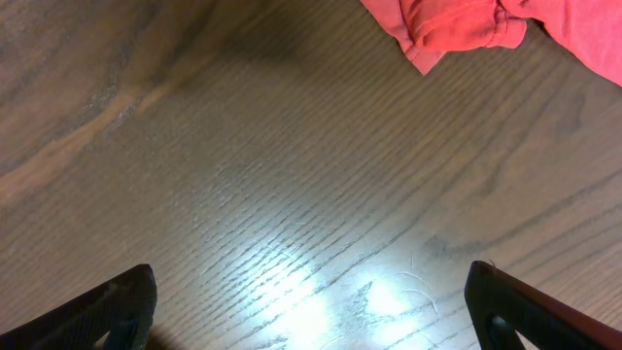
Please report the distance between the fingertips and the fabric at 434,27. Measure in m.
Approximately 0.168 m.
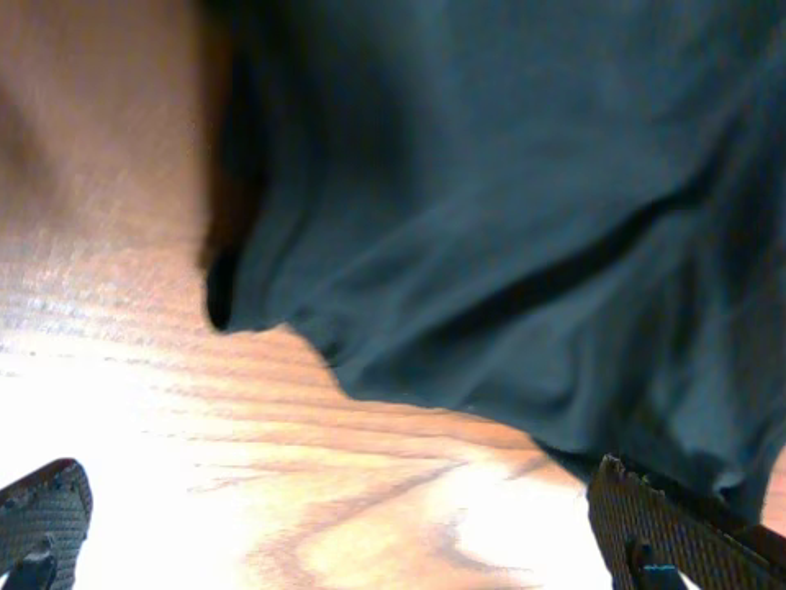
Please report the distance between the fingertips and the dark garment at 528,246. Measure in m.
Approximately 0.199 m.
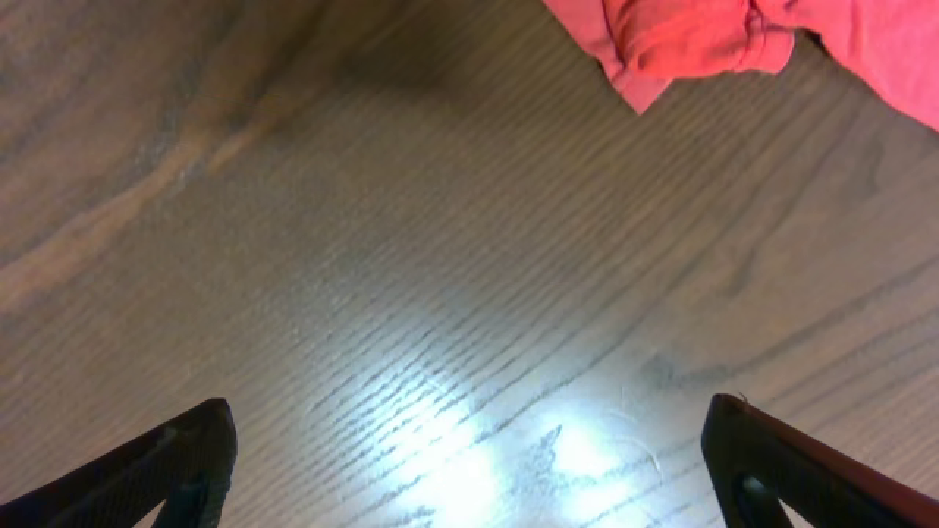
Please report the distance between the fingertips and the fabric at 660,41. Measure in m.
Approximately 0.168 m.
